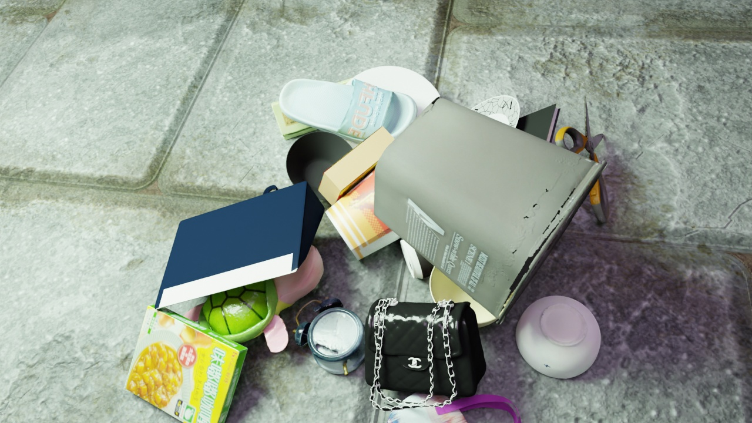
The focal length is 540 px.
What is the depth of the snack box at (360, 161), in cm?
88.1
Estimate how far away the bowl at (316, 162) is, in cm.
94.4
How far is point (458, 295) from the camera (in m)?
0.744
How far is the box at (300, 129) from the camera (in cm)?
104.0
